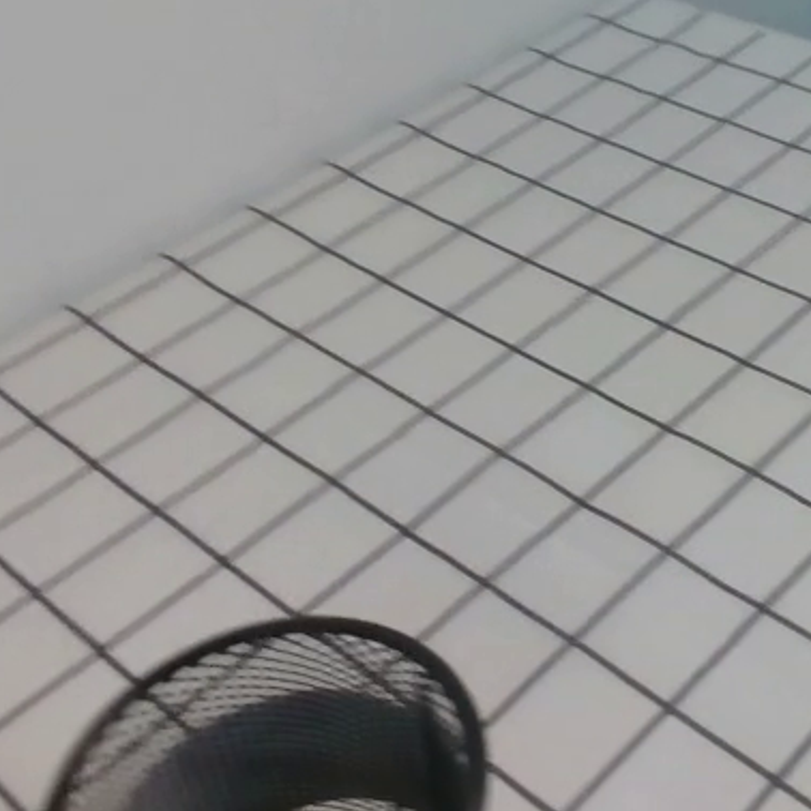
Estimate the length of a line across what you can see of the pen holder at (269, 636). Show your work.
Actual span ≈ 8.5 cm
Edges: (61, 768), (485, 768)
Apparent span = 485 − 61 = 424 px
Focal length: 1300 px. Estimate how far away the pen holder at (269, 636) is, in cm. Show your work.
Distance = focal length × actual span ÷ apparent span = 1300 × 8.5 ÷ 424 = 26.1 cm
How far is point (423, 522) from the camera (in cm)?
44.8
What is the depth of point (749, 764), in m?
0.371
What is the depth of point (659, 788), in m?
0.366
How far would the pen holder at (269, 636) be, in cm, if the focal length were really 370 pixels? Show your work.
Distance = focal length × actual span ÷ apparent span = 370 × 8.5 ÷ 424 = 7.4 cm
